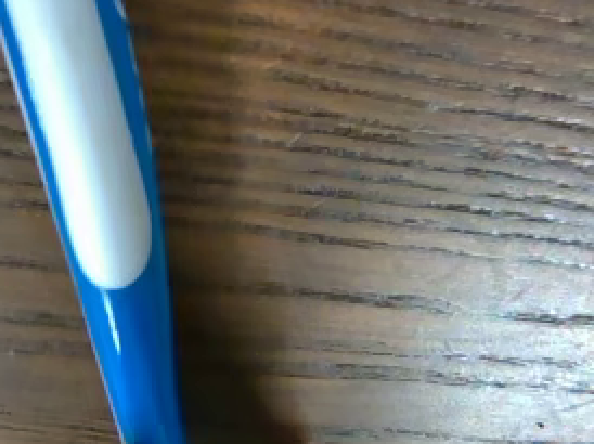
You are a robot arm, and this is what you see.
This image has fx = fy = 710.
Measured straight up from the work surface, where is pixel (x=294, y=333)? 0 millimeters
